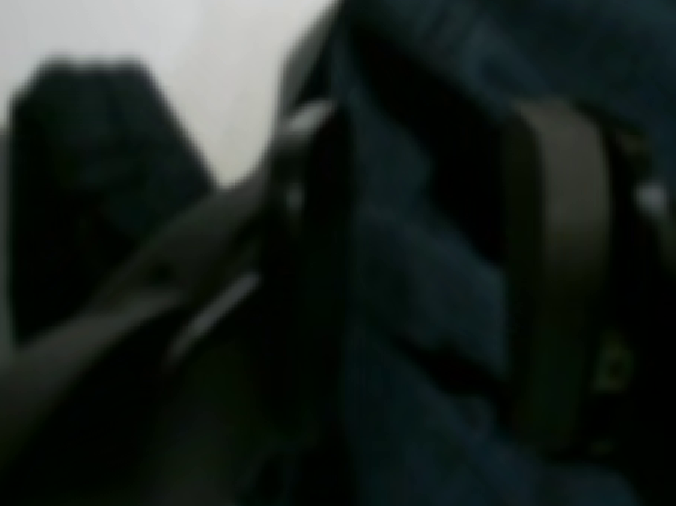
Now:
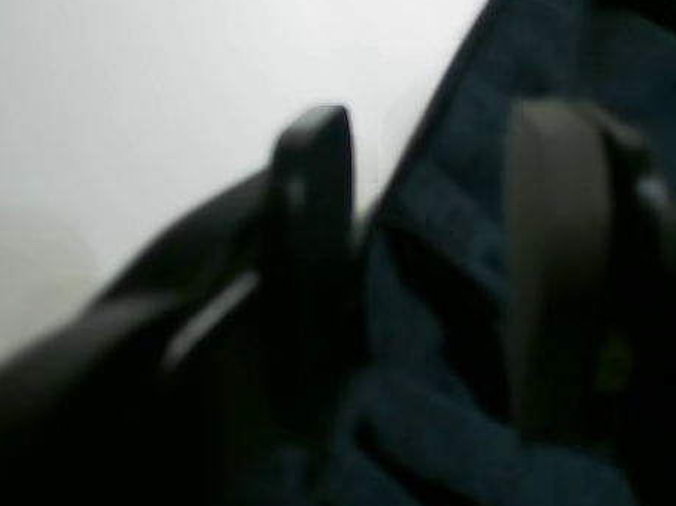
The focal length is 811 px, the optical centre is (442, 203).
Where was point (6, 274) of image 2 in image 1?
out of view
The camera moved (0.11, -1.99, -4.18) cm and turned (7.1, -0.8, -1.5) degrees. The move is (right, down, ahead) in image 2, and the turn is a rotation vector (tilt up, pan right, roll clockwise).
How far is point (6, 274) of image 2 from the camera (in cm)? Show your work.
In image 1: out of view, so can't triangulate
Estimated depth: about 16.5 cm
